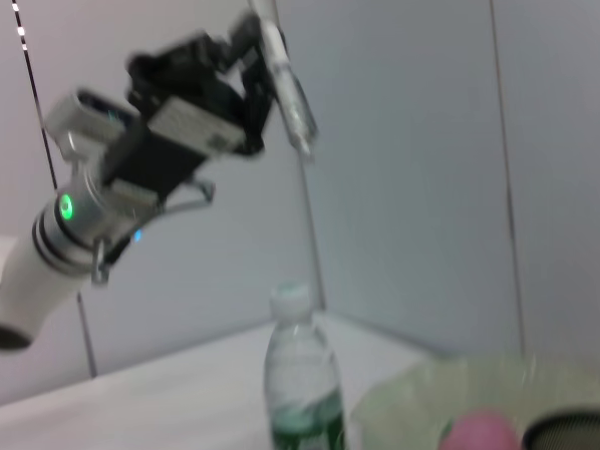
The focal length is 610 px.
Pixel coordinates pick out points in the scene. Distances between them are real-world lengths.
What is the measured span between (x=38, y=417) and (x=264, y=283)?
0.366m

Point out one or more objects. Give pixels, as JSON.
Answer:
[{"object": "grey pen", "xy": [288, 94]}]

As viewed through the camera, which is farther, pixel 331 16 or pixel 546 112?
pixel 331 16

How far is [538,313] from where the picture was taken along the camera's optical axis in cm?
59.6

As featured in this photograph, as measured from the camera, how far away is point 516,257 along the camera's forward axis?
610mm

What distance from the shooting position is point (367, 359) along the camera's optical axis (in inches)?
30.34

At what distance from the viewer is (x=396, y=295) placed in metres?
0.805

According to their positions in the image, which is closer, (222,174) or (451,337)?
(451,337)

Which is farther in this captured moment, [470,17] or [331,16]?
[331,16]

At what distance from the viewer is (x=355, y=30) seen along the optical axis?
76.5 centimetres

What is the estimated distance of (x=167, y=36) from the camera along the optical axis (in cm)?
86.0

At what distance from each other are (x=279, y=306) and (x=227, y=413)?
283 mm

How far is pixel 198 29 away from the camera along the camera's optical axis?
877mm

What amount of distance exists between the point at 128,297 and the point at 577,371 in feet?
1.976

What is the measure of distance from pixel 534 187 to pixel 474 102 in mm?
110

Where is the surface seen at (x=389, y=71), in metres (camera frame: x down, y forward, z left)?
(-0.184, 0.726, -0.107)

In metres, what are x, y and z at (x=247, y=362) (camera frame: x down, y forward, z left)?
(0.185, 0.820, 0.071)

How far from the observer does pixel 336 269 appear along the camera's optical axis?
36.74 inches
